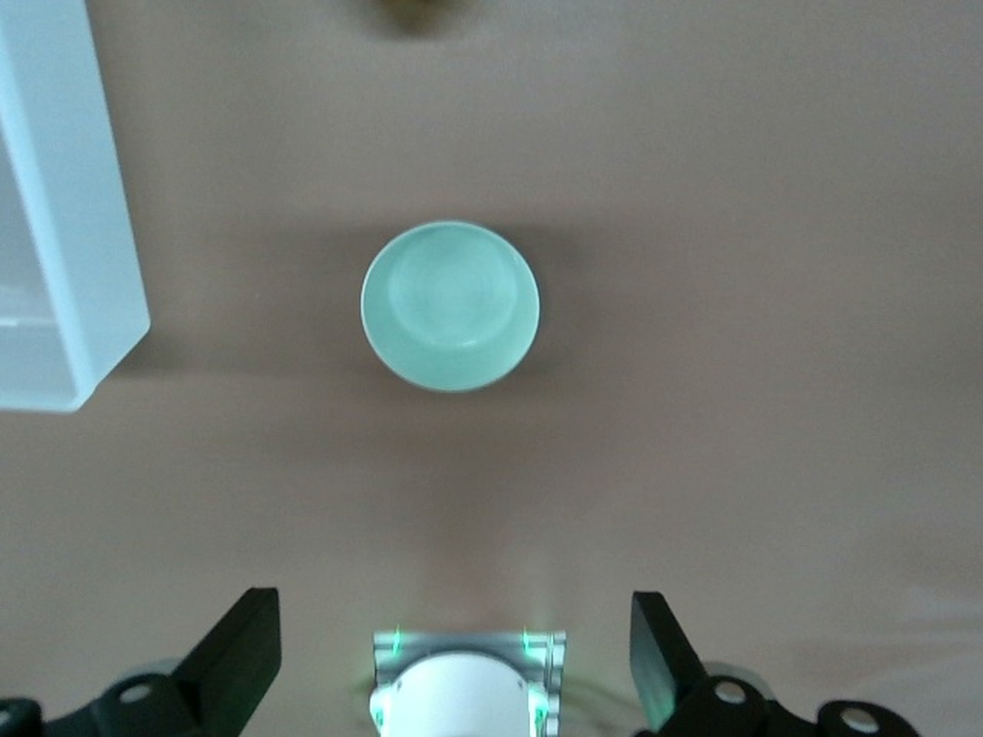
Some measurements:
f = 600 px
Would you say the pale green bowl is wider than 200 millimetres?

no

Estimate the camera's range to the pale green bowl. Report lengths in millimetres. Leave out the unit.

436

